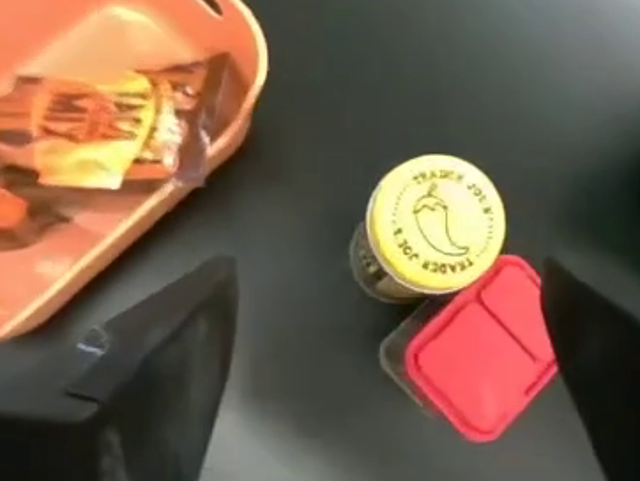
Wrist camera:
<question>Is the gripper to the left of the red cube box at (481, 349) in the image?</question>
<answer>Yes.</answer>
<question>Say the depth of the red cube box at (481, 349). Round it.</question>
<answer>The scene depth at the red cube box at (481, 349) is 22 cm.</answer>
<question>Vertical misalignment, gripper frame, to the red cube box at (481, 349): how much and which way? Round it.</question>
<answer>The gripper's vertical error to the red cube box at (481, 349), expressed in its own frame, is 8 cm down.</answer>
